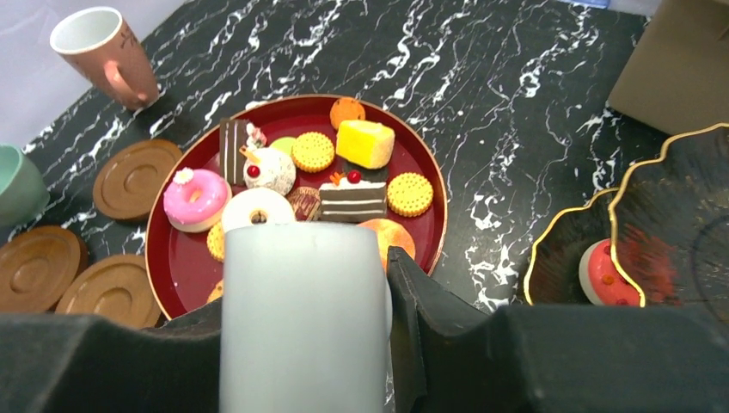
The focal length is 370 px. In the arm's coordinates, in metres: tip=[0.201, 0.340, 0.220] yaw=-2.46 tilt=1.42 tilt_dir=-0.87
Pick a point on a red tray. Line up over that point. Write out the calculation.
Red tray: pixel (183, 270)
Spot straight below the gripper: (386, 350)
Gap right in the picture ≈ -0.200 m
Gap up in the picture ≈ 0.081 m
Picture right, in the arm's axes = (cos(yaw), sin(yaw)) = (cos(-2.46), sin(-2.46)) = (-0.777, -0.630)
Picture up, in the arm's axes = (-sin(yaw), cos(yaw)) = (0.630, -0.777)
Move = gap right × picture right + gap up × picture up = -0.200 × (-0.777, -0.630) + 0.081 × (0.630, -0.777) = (0.206, 0.063) m
Goal = tip + move = (0.201, 0.340) + (0.206, 0.063) = (0.407, 0.403) m
Length of the move = √(0.206² + 0.063²) = 0.215 m
Lined up before the move (within 0.02 m)? 0.215 ≥ 0.02, so no
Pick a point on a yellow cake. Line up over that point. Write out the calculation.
Yellow cake: pixel (365, 138)
Spot straight below the gripper: (386, 350)
Gap right in the picture ≈ -0.008 m
Gap up in the picture ≈ 0.190 m
Picture right, in the arm's axes = (cos(yaw), sin(yaw)) = (cos(-2.46), sin(-2.46)) = (-0.777, -0.630)
Picture up, in the arm's axes = (-sin(yaw), cos(yaw)) = (0.630, -0.777)
Move = gap right × picture right + gap up × picture up = -0.008 × (-0.777, -0.630) + 0.190 × (0.630, -0.777) = (0.126, -0.143) m
Goal = tip + move = (0.201, 0.340) + (0.126, -0.143) = (0.327, 0.197) m
Length of the move = √(0.126² + (-0.143)²) = 0.191 m
Lined up before the move (within 0.02 m)? 0.191 ≥ 0.02, so no
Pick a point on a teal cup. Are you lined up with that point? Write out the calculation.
Teal cup: pixel (23, 191)
Spot straight below the gripper: (386, 350)
Gap right in the picture ≈ -0.376 m
Gap up in the picture ≈ 0.162 m
Picture right, in the arm's axes = (cos(yaw), sin(yaw)) = (cos(-2.46), sin(-2.46)) = (-0.777, -0.630)
Picture up, in the arm's axes = (-sin(yaw), cos(yaw)) = (0.630, -0.777)
Move = gap right × picture right + gap up × picture up = -0.376 × (-0.777, -0.630) + 0.162 × (0.630, -0.777) = (0.394, 0.111) m
Goal = tip + move = (0.201, 0.340) + (0.394, 0.111) = (0.595, 0.451) m
Length of the move = √(0.394² + 0.111²) = 0.409 m
Lined up (within 0.02 m)? 0.409 ≥ 0.02, so no
